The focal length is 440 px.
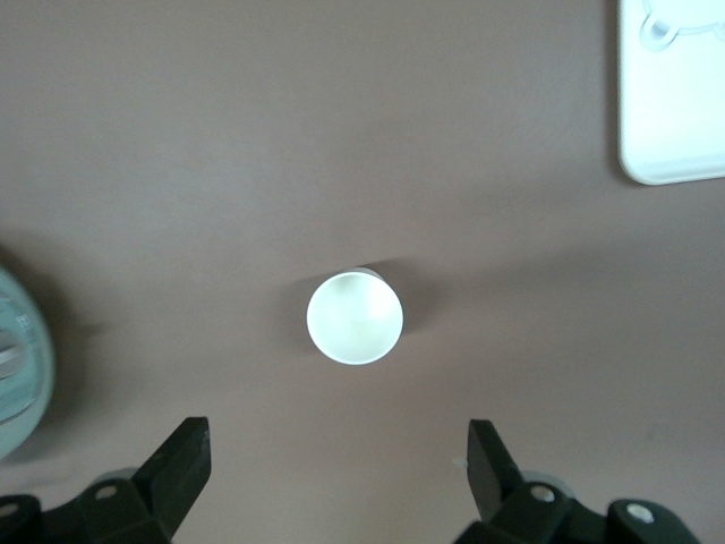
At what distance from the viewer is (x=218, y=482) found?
47.8 cm

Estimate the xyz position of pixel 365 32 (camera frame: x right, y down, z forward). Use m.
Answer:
(-0.001, -0.218, 0.389)

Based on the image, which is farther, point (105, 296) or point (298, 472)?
point (298, 472)

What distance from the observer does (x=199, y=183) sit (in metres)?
0.417

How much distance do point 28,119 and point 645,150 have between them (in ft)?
1.880

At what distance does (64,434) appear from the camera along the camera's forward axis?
0.471 meters

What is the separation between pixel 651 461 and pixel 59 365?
0.634 meters

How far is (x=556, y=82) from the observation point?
0.393 metres

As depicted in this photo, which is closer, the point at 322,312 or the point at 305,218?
the point at 322,312

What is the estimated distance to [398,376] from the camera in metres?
0.450

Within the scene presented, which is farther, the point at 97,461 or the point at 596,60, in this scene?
the point at 97,461

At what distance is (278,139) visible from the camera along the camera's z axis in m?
0.408

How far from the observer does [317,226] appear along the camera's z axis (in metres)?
0.423

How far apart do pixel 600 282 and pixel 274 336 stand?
0.327 meters

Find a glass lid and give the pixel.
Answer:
(17, 362)

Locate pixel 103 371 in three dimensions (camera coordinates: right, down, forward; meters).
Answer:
(-0.275, 0.099, 0.456)

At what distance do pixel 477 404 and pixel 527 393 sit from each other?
52mm

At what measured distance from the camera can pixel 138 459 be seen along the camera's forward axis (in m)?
0.475

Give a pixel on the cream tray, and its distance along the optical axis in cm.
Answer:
(670, 135), 39.6 cm
